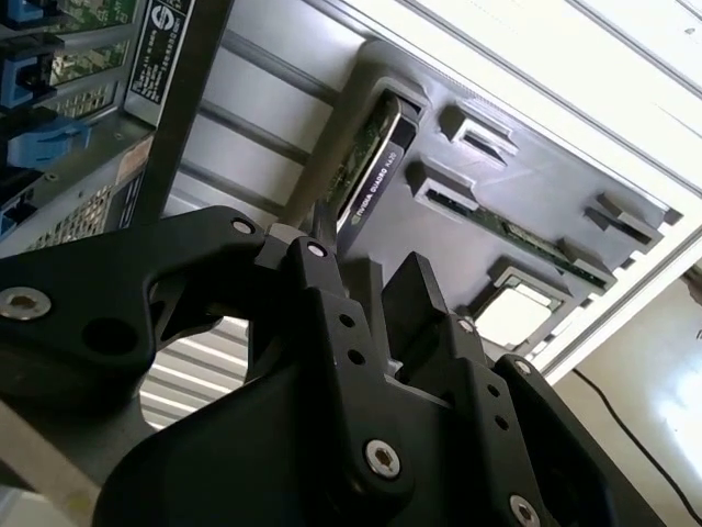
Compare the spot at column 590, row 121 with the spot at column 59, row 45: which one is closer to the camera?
spot at column 59, row 45
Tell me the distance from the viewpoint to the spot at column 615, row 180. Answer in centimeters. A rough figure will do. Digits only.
26
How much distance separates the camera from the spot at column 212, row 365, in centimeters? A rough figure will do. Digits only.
36
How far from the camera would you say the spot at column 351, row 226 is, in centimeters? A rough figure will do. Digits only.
20
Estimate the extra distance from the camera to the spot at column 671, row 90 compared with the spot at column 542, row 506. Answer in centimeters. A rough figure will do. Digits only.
17
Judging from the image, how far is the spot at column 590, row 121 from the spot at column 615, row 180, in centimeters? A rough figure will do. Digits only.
4
